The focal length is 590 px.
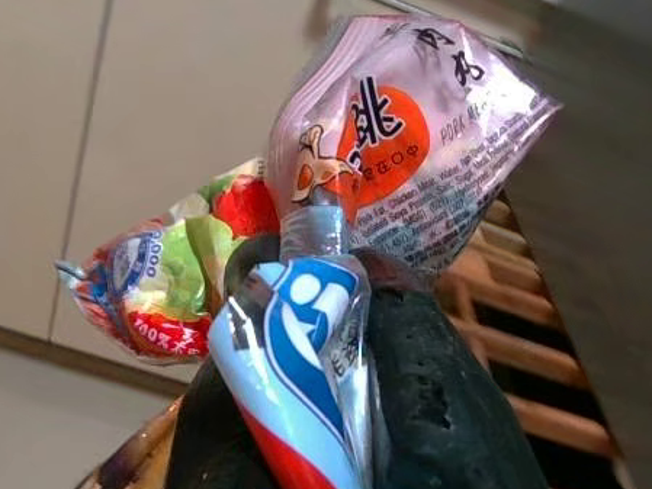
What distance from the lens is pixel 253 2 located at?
521 mm

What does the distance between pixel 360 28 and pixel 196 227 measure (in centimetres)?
5.1

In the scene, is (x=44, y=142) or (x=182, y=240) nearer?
(x=182, y=240)

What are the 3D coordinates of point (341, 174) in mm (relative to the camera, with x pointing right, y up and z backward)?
(2, 11, -93)

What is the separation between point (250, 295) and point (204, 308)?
0.056 m

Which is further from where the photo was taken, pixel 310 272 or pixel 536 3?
pixel 536 3

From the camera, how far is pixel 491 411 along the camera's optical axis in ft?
0.211

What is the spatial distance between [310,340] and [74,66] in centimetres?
58.0

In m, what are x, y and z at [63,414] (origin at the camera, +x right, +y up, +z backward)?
(-0.378, -0.245, -0.828)

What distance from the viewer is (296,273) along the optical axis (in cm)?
6.7

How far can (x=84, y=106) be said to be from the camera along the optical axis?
581 mm

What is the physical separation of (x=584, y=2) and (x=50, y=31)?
0.492 m

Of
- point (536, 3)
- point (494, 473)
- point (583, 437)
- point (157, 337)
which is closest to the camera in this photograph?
point (494, 473)

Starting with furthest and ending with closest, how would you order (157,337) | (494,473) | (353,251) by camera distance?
(157,337)
(353,251)
(494,473)

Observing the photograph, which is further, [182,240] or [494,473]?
[182,240]

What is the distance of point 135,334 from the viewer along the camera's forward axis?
119mm

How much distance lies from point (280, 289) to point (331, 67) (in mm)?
55

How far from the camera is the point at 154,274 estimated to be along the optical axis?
0.120 metres

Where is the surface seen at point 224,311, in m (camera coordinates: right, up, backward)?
(-0.011, -0.007, -0.063)

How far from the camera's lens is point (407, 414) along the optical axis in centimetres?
6.2

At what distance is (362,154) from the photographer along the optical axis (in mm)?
99

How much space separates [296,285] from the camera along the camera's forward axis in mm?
66

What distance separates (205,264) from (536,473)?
0.075 m
